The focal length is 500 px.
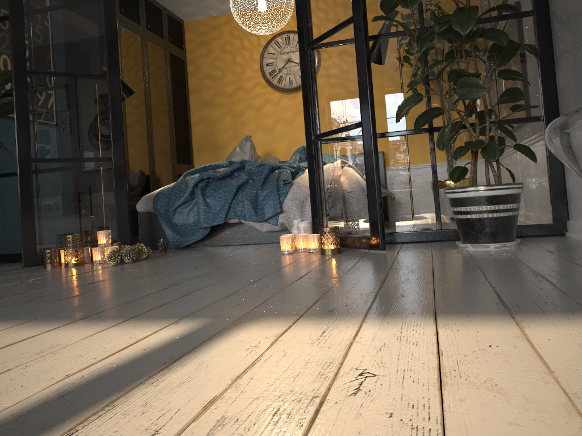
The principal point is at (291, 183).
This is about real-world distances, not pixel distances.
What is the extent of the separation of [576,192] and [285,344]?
2.10 m

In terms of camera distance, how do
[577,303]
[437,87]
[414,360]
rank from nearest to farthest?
[414,360], [577,303], [437,87]

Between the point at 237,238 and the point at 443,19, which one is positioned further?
the point at 237,238

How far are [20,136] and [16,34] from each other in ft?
2.09

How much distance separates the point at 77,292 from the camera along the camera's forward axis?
1.91 meters

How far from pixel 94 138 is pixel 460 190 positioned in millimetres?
2314

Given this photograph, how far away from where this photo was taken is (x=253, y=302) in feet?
4.76

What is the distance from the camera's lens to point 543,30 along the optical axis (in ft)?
8.91

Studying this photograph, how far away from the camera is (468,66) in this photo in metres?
2.82

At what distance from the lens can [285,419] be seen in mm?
642

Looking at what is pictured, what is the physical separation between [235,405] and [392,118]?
242cm

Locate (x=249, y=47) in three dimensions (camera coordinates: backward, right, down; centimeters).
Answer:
(-600, -50, -163)

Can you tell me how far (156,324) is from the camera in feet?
4.11

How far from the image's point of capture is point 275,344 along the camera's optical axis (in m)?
0.99

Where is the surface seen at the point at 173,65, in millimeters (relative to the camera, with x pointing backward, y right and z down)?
(-5837, -1369, -1379)

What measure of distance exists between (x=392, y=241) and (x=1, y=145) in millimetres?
2599

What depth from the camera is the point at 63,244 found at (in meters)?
2.96

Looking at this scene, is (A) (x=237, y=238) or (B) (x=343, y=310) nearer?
(B) (x=343, y=310)

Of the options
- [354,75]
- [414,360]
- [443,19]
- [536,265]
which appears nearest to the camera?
[414,360]

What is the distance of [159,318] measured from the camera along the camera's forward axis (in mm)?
1328

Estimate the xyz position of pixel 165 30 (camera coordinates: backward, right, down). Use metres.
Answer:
(-5.73, -1.43, -1.74)

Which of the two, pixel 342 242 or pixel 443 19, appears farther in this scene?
pixel 342 242

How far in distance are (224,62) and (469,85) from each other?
14.2 ft
